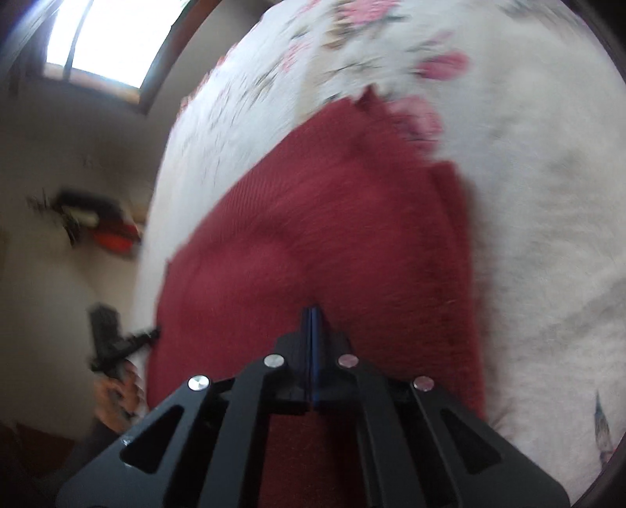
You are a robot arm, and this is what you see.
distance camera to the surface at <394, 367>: 9.4 cm.
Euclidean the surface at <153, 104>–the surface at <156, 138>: 44.2 cm.
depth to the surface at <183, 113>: 96.9 cm.
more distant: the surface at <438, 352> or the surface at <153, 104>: The surface at <153, 104>.
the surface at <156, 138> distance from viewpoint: 177.7 cm.
